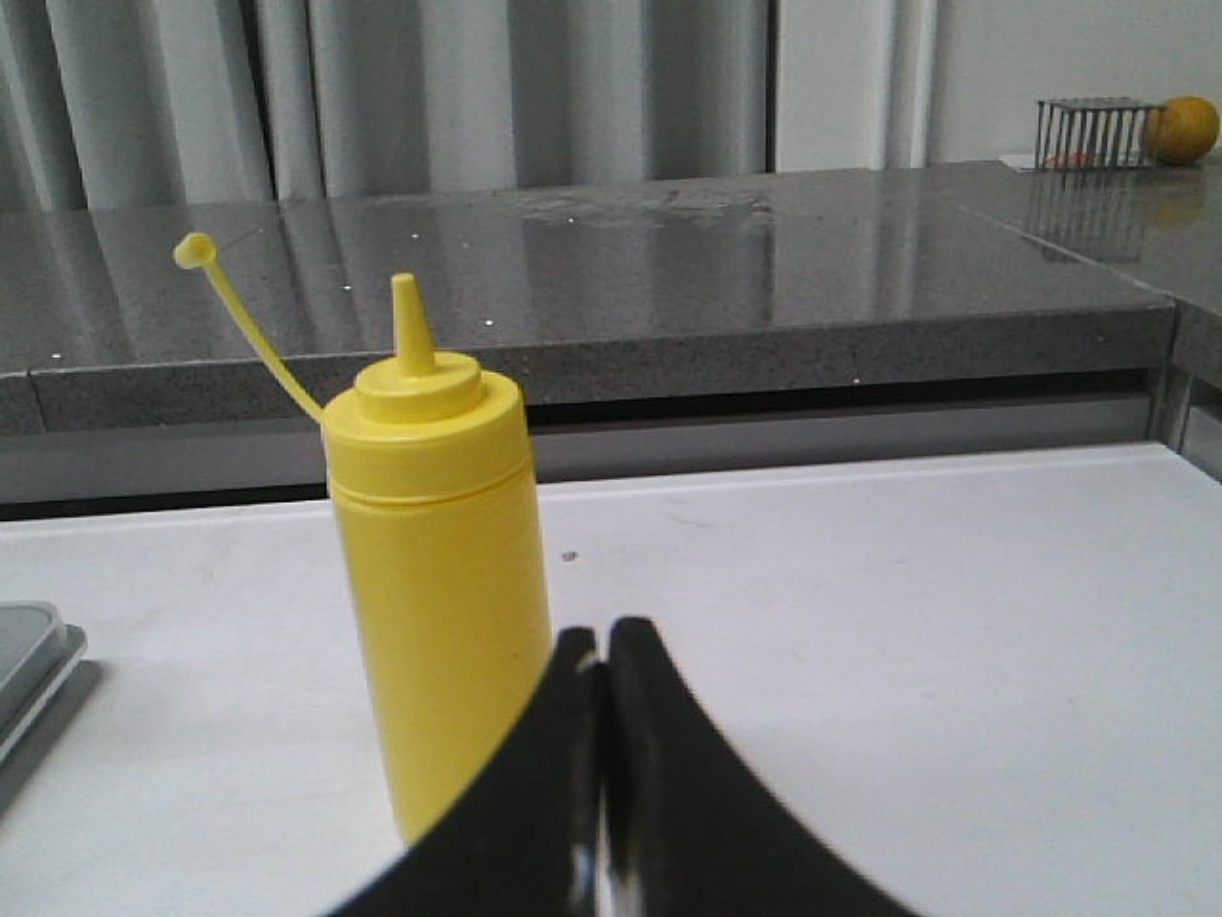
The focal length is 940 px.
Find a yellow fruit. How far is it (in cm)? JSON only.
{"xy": [1180, 132], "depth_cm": 100.9}
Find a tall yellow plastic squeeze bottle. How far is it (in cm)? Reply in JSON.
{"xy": [430, 467], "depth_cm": 26.7}
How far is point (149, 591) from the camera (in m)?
0.509
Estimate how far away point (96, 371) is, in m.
0.554
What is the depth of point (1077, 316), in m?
0.567
